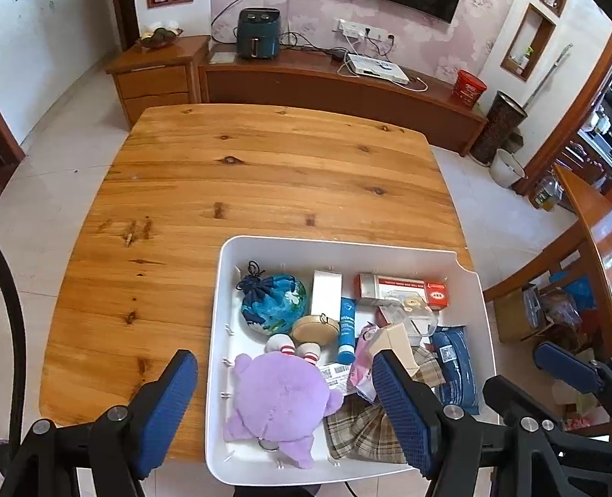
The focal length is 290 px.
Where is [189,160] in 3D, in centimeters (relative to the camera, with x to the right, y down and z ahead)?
(-19.1, -15.2, 44.2)

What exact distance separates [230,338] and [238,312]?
3.3 centimetres

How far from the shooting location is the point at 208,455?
0.179 meters

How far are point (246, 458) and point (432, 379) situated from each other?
0.213m

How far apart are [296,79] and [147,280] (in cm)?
138.7

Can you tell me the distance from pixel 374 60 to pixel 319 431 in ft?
6.018

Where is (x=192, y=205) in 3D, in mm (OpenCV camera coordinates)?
(-163, -66, 395)

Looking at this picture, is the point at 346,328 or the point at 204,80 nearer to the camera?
the point at 346,328

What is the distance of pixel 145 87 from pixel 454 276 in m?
1.532

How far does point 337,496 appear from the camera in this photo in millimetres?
694

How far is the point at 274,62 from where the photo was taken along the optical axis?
51.17 inches

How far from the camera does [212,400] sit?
0.208 metres

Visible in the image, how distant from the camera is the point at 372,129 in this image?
560 millimetres

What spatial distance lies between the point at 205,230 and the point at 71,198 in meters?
1.303

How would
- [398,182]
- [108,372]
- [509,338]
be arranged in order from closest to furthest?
[108,372] → [398,182] → [509,338]

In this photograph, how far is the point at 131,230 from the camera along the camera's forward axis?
1.179 ft

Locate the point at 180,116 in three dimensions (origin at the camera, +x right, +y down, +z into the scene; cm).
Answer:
(-24.6, -27.6, 50.6)

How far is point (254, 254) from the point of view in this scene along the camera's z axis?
1.010 ft

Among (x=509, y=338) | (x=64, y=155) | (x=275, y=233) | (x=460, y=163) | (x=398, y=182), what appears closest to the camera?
(x=275, y=233)

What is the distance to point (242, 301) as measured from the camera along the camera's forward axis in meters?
0.330

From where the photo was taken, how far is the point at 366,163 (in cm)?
49.5

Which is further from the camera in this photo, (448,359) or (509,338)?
(509,338)
